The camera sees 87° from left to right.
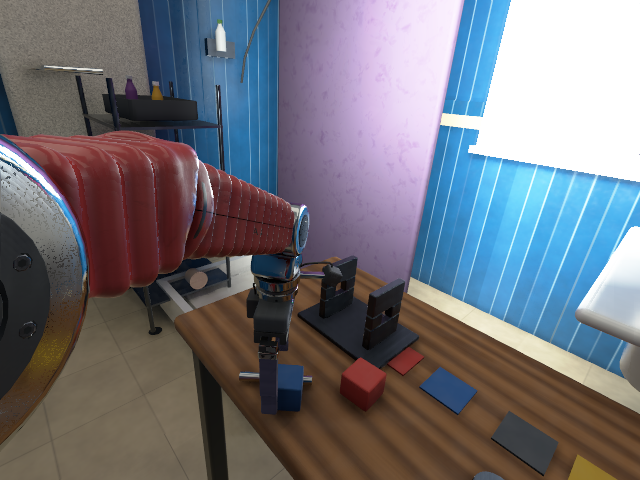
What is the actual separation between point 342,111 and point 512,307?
5.192 feet

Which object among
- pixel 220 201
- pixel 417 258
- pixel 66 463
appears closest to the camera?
pixel 220 201

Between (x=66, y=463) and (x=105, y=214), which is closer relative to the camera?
(x=105, y=214)

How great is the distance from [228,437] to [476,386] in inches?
43.31

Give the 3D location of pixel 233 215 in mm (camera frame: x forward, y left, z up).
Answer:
(264, 68, 19)

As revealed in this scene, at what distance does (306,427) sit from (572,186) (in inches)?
74.09

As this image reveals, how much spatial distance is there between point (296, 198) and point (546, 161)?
1403mm

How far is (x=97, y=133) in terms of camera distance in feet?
6.31

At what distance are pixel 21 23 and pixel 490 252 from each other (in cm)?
276.3

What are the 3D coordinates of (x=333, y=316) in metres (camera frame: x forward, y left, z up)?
(0.778, -0.031, -0.177)

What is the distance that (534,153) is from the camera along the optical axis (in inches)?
71.16

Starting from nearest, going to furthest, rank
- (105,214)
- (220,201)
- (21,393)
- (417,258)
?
(21,393)
(105,214)
(220,201)
(417,258)

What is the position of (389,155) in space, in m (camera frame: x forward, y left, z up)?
(1.590, -0.328, 0.399)

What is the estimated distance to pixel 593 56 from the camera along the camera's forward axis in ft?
5.05

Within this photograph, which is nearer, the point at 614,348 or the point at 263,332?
the point at 263,332

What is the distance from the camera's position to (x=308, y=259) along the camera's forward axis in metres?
2.25

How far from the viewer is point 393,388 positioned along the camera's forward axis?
613 millimetres

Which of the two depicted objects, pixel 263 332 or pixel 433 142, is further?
pixel 433 142

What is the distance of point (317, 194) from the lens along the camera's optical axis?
6.655 ft

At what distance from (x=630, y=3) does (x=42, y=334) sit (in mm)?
2179

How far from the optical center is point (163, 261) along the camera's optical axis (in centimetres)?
18.6

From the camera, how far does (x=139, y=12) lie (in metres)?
1.88

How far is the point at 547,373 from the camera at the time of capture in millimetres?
671
